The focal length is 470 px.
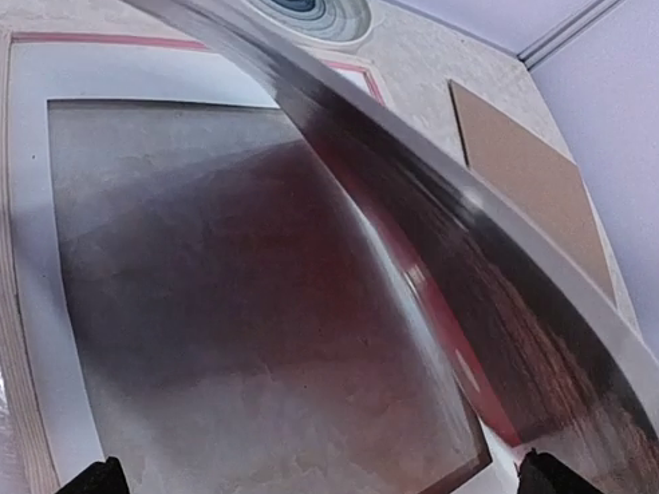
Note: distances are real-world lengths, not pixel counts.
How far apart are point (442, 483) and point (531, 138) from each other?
487 millimetres

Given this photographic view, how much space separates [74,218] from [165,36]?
0.15 meters

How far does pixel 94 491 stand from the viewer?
7.7 cm

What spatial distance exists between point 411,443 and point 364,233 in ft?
0.51

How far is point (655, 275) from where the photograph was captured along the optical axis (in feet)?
2.16

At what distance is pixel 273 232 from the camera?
1.004 feet

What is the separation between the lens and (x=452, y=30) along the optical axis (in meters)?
0.63

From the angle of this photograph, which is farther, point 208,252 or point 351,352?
point 351,352

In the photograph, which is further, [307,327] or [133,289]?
[307,327]

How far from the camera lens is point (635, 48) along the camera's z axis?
65.2 centimetres

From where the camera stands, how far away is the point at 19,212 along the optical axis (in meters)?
0.21

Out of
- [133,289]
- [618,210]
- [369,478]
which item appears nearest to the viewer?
[133,289]

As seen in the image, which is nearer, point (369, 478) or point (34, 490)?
point (34, 490)

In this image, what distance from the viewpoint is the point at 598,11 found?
67.9 cm

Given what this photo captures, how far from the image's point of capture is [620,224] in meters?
0.71

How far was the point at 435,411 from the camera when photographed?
320 millimetres

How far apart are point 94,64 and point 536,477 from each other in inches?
12.48

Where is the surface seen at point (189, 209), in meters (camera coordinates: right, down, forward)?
(-0.084, -0.023, 0.277)

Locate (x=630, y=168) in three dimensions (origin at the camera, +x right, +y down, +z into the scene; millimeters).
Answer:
(512, -136, 688)

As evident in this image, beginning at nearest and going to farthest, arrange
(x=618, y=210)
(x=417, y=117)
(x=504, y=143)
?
(x=417, y=117), (x=504, y=143), (x=618, y=210)

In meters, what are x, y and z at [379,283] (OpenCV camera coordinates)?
(0.036, 0.026, 0.339)

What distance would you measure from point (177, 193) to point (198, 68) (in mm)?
105

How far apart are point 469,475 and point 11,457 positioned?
0.30 meters
